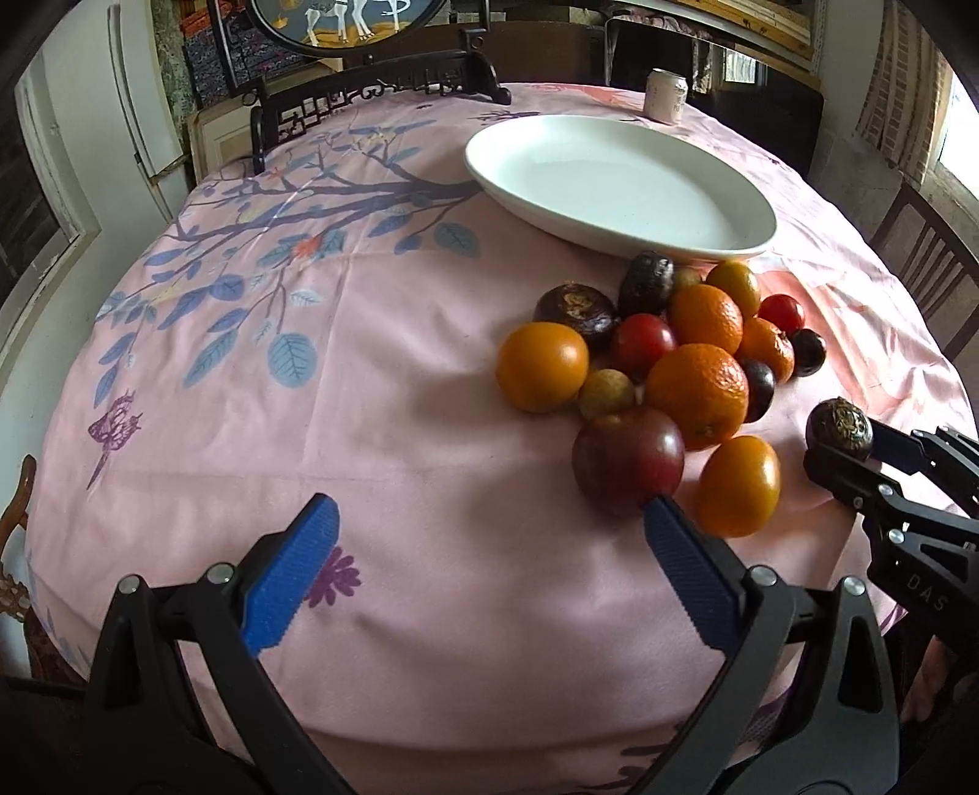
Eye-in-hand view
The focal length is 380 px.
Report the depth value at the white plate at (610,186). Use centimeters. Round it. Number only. 27
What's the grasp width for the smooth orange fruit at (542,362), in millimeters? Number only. 36
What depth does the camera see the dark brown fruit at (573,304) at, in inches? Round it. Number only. 7
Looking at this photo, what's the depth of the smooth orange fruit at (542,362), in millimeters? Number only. 140
